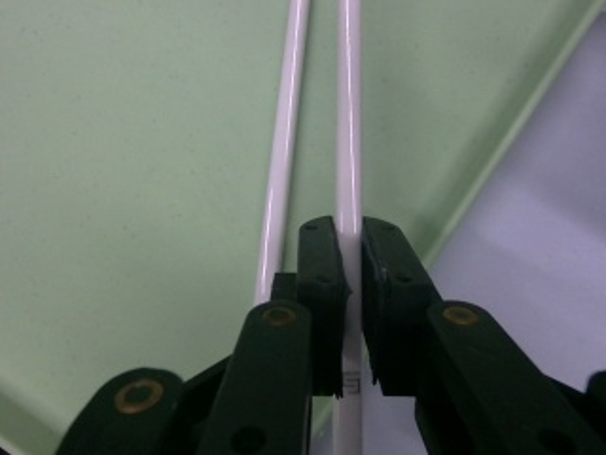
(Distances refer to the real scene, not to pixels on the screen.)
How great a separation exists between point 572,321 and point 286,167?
0.314 feet

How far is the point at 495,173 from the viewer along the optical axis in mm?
121

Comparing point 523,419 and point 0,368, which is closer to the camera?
point 523,419

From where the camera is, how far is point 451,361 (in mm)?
58

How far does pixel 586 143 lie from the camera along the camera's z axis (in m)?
0.117

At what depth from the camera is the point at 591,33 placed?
116 mm

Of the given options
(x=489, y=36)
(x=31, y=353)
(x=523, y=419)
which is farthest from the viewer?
(x=31, y=353)

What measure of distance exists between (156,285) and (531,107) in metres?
0.120

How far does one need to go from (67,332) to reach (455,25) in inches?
6.05

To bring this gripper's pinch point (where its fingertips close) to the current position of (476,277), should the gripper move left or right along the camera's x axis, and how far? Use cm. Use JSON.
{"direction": "right", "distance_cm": 4.1}

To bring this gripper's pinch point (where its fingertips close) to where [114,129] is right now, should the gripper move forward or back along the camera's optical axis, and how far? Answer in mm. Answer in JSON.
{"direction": "forward", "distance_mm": 20}

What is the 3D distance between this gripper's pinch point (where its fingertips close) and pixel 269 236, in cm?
2.5

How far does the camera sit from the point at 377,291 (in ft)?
0.242

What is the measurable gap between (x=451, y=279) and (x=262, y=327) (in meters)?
0.076

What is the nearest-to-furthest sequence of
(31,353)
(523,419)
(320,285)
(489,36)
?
(523,419) → (320,285) → (489,36) → (31,353)

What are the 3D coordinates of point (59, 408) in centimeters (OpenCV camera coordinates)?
(-8.1, 6.0, 13.7)

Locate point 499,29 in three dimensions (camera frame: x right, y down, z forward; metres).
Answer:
(0.056, -0.057, 0.116)

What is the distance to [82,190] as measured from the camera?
134 millimetres

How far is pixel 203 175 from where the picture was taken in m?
0.128

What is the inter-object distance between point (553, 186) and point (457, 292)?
4.2 cm

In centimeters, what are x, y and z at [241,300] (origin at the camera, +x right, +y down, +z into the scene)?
(-1.9, 2.3, 12.8)

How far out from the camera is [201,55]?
12.7 cm

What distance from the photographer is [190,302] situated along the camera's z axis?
0.130 metres

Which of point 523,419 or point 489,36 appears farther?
point 489,36

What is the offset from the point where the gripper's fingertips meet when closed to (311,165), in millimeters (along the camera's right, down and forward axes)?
(-8, -25, 12)

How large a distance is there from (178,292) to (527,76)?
0.120 metres
